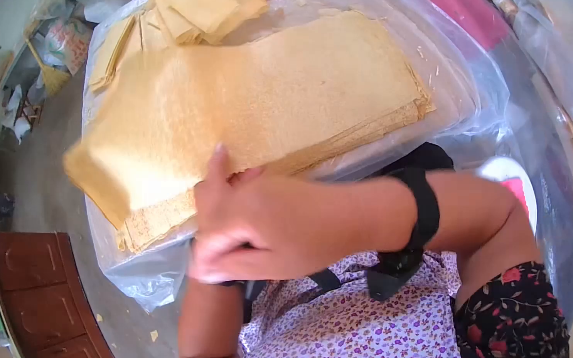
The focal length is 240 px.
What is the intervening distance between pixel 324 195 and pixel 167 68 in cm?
35.9

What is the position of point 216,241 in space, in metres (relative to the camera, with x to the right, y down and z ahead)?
(-0.052, 0.045, 0.164)

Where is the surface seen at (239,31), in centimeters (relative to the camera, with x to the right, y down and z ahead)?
(-11.8, -35.8, 48.7)

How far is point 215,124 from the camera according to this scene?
35.4 centimetres

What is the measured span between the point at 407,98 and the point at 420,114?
0.132 feet

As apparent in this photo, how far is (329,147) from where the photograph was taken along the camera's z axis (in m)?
0.40

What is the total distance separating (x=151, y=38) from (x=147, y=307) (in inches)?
37.01

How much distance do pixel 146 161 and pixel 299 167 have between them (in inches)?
9.70

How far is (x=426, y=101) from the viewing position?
0.40 m

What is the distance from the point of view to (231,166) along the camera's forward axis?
340mm

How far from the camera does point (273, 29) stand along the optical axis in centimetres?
47.0

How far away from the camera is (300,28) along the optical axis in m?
0.46

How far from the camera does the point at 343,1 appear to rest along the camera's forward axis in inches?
18.78

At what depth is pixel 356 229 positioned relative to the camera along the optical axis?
159 mm

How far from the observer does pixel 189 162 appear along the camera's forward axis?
0.32 meters

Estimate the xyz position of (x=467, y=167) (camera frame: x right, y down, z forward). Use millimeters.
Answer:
(561, -47, 581)
